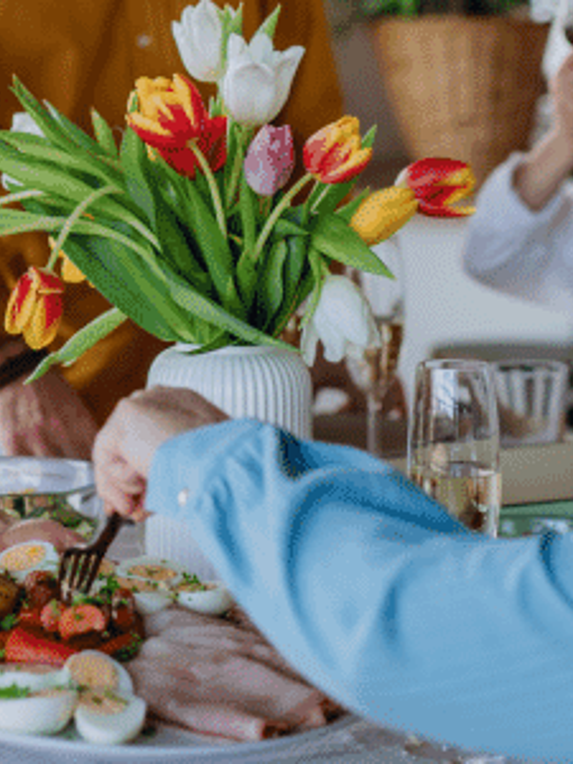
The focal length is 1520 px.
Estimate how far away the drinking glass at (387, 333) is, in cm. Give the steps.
Edges: (379, 244), (376, 455)
True span ≈ 24.4 cm
Span in the image = √((379 - 376)² + (455 - 244)²) = 211 px
Distance from the camera = focal length · true span / span in the image = 1520 · 24.4 / 211 = 175.8 cm
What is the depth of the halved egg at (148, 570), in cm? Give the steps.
Edges: (118, 566), (180, 575)
True span ≈ 4.5 cm
Span in the image = √((180 - 118)² + (575 - 566)²) = 63 px
Distance from the camera = focal length · true span / span in the image = 1520 · 4.5 / 63 = 108.6 cm
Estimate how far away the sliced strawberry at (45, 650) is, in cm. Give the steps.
Edges: (4, 641), (78, 651)
True span ≈ 4.5 cm
Span in the image = √((78 - 4)² + (651 - 641)²) = 75 px
Distance from the camera = focal length · true span / span in the image = 1520 · 4.5 / 75 = 91.2 cm
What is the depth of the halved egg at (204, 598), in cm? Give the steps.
Edges: (174, 598), (233, 603)
True span ≈ 4.0 cm
Span in the image = √((233 - 174)² + (603 - 598)²) = 59 px
Distance from the camera = focal length · true span / span in the image = 1520 · 4.0 / 59 = 103.1 cm
